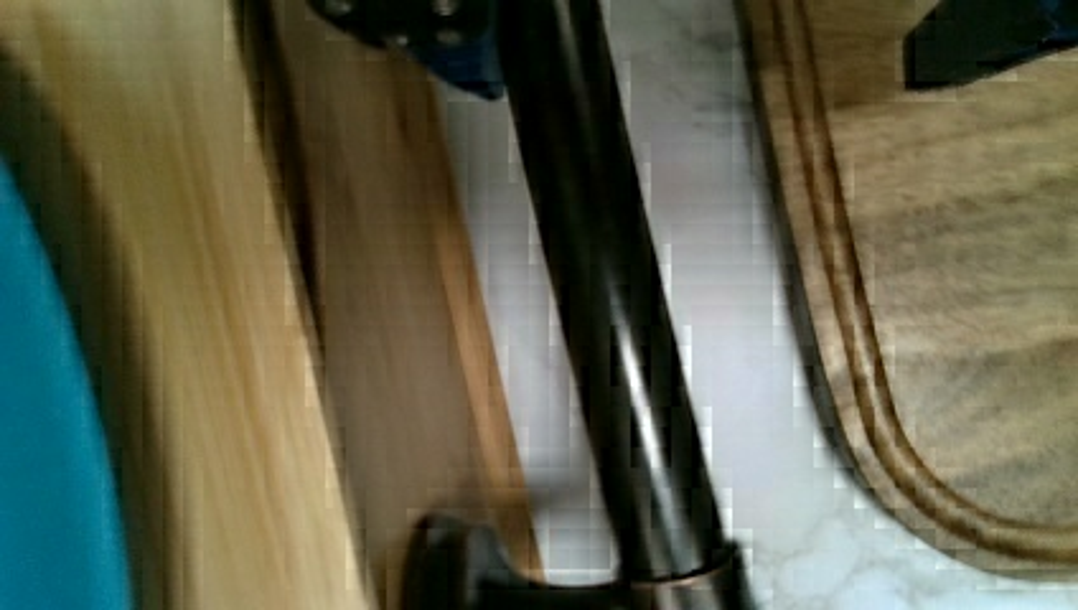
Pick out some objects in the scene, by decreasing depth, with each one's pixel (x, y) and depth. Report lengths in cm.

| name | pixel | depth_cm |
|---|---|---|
| wooden cutting board | [934, 235] | 21.2 |
| blue plate | [62, 542] | 9.9 |

